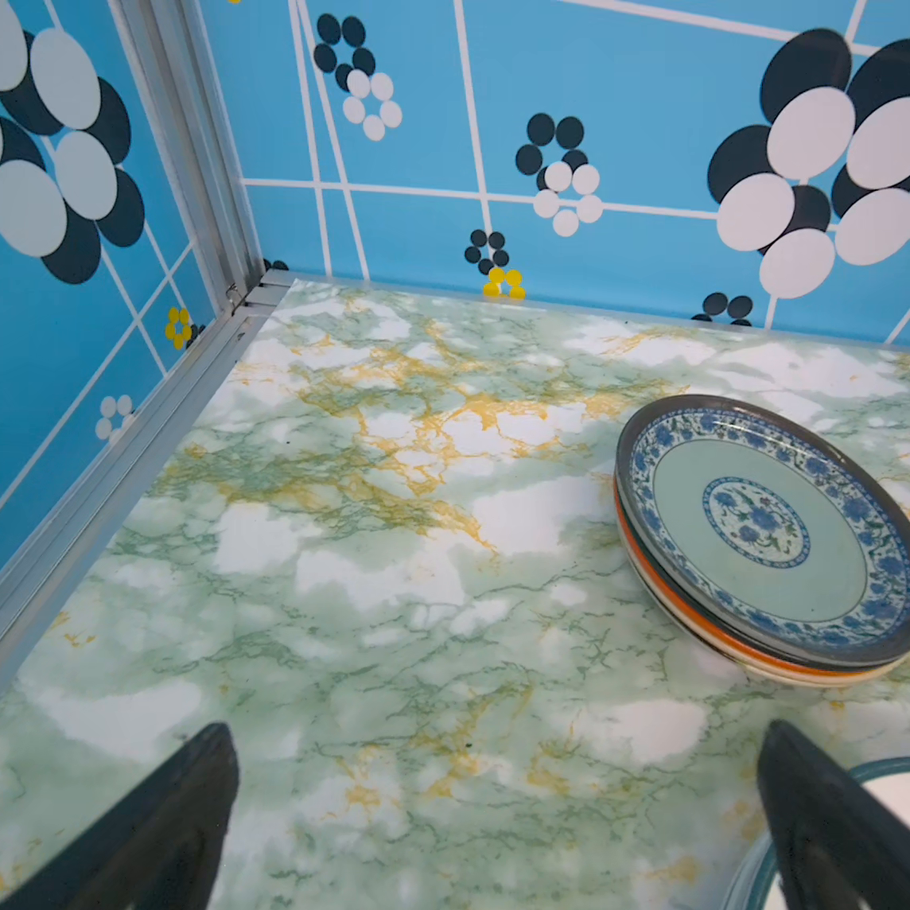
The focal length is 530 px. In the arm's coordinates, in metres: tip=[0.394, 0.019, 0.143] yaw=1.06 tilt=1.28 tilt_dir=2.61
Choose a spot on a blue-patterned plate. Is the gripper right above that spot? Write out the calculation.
Blue-patterned plate: pixel (766, 522)
Where the gripper would land: (464, 894)
Gap right in the picture ≈ 0.148 m
Gap up in the picture ≈ 0.137 m
Picture right, in the arm's axes = (cos(yaw), sin(yaw)) = (cos(1.06), sin(1.06)) = (0.489, 0.872)
Picture up, in the arm's axes = (-sin(yaw), cos(yaw)) = (-0.872, 0.489)
Move = gap right · picture right + gap up · picture up = 0.148 · (0.489, 0.872) + 0.137 · (-0.872, 0.489) = (-0.047, 0.196) m
New position = tip + move = (0.394, 0.019) + (-0.047, 0.196) = (0.347, 0.215) m
Length of the move = √((-0.047)² + 0.196²) = 0.202 m
Lined up (within 0.02 m)? 0.202 ≥ 0.02, so no
